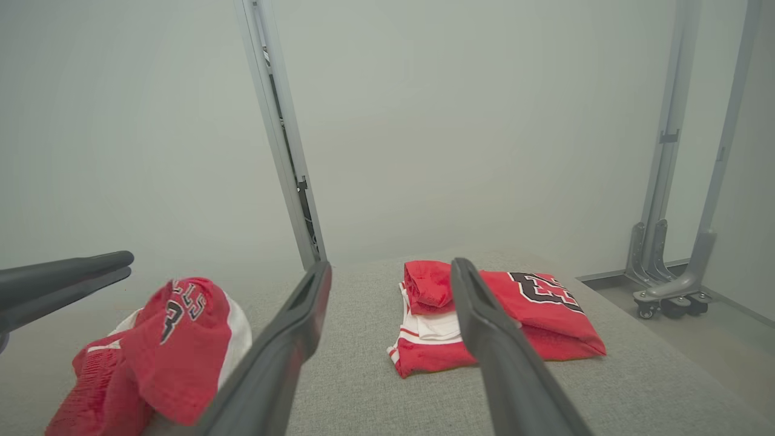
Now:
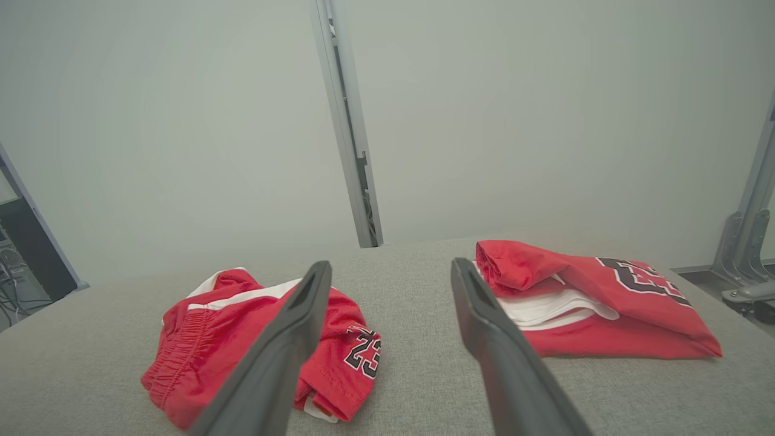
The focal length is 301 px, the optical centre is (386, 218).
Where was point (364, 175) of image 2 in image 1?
[305, 199]
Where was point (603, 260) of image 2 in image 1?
[513, 274]
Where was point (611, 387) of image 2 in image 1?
hidden
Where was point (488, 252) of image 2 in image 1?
[412, 272]
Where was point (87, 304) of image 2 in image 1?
out of view
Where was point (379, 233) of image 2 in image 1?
[323, 256]
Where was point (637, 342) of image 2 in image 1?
[536, 347]
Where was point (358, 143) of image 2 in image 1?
[297, 167]
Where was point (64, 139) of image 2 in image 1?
out of view
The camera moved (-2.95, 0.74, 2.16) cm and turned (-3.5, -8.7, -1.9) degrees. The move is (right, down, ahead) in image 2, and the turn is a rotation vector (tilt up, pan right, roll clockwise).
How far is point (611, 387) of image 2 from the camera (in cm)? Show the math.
Match in image 1: hidden, so can't triangulate
Depth by eye: about 22.3 cm
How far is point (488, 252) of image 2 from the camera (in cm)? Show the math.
Match in image 1: (412, 272)
Lens distortion: small
Without the rotation = (412, 272) rotated by (3.5, 8.7, 1.9) degrees = (457, 256)
Shift in x = 457 - 488 = -31 px
Pixels from centre = 457 - 386 = 71 px
Depth = (focal length * move right - pixels from centre * move ahead) / shift = (301 * (-2.95) - 71 * 2.16) / (-31) = (-887.95 - 153.36) / (-31) = -1041.31 / (-31) = 33.6 cm
